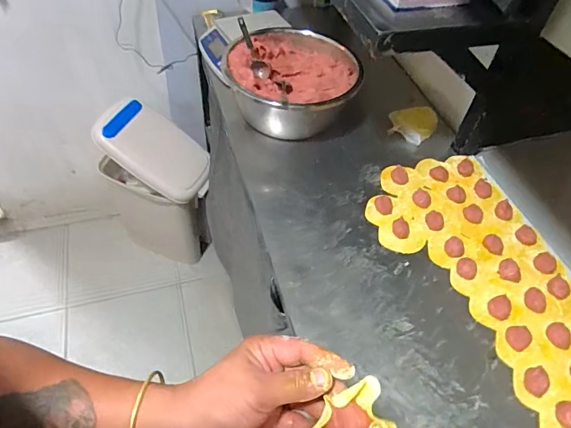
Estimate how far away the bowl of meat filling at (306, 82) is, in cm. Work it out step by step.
Opposite edges: (224, 75), (363, 75)
True size ≈ 30.0 cm
Size in the image = 363 - 224 = 139 px
Focal length ≈ 410 px
Depth = focal length · true size / size in the image = 410 · 30.0 / 139 = 88.5 cm
